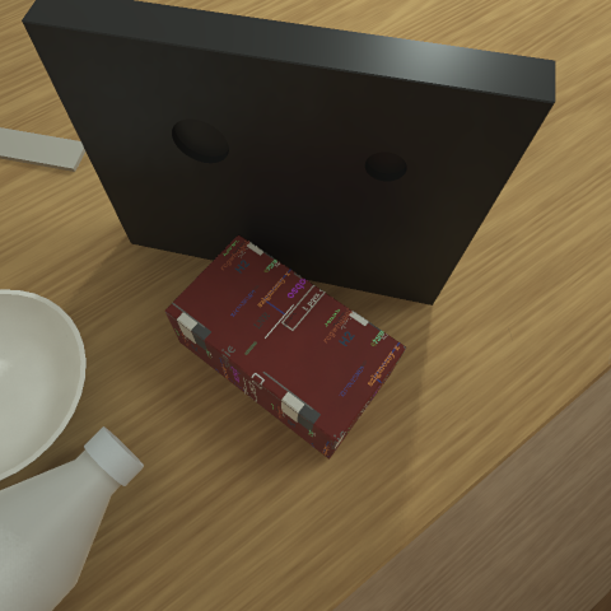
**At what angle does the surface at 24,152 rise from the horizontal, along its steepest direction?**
1°.

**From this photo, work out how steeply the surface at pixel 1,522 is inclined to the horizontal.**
27°.

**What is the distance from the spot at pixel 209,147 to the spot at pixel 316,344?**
12 cm.

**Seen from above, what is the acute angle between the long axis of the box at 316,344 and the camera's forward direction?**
58°.

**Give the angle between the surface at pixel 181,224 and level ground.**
90°.

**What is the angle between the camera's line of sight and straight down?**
26°.

